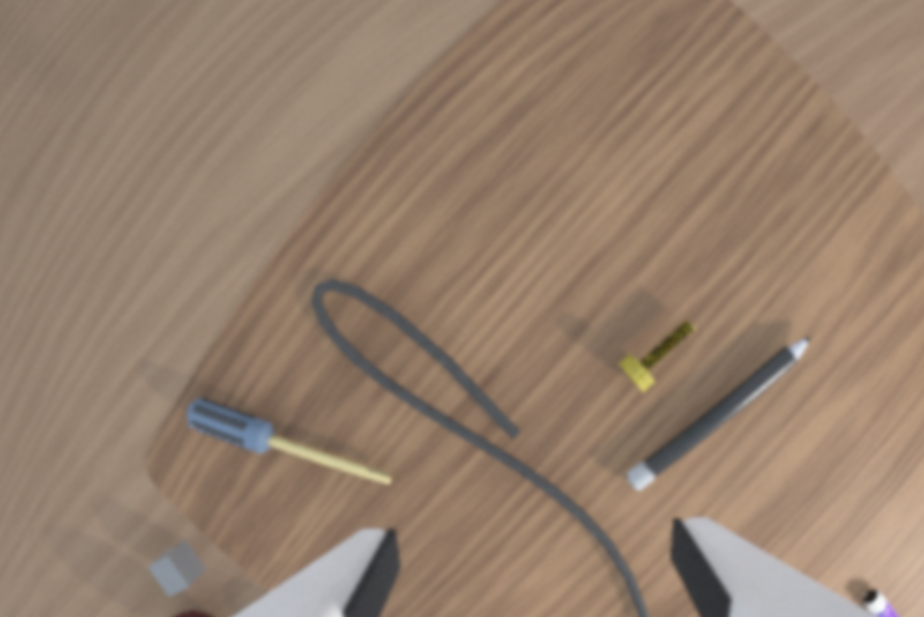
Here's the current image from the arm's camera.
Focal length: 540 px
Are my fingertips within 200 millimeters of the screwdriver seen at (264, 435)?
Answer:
yep
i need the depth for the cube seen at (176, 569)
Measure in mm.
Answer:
209 millimeters
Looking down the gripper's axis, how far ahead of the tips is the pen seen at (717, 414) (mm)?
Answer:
91 millimeters
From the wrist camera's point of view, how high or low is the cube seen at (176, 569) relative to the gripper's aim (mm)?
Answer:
down: 70 millimeters
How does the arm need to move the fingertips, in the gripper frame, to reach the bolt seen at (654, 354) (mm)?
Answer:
right: 47 millimeters, up: 33 millimeters, forward: 89 millimeters
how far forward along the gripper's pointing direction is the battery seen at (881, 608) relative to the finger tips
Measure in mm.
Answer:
91 millimeters
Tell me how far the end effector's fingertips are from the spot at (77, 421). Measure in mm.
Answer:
258 millimeters
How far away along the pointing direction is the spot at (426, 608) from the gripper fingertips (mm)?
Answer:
100 millimeters
